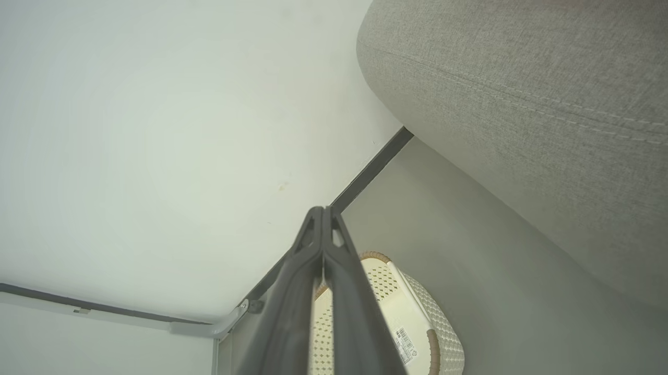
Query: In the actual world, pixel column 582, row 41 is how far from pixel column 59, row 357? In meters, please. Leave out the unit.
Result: 1.103
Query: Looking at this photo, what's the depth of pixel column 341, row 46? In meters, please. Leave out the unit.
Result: 0.509
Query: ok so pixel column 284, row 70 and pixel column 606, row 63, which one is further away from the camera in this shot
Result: pixel column 284, row 70
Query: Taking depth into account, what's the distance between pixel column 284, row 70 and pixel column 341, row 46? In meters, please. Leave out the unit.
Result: 0.125
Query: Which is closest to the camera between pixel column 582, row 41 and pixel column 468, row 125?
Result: pixel column 582, row 41
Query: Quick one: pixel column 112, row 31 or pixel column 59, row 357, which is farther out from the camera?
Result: pixel column 59, row 357
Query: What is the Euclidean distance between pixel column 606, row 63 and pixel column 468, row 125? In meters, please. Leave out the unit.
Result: 0.107
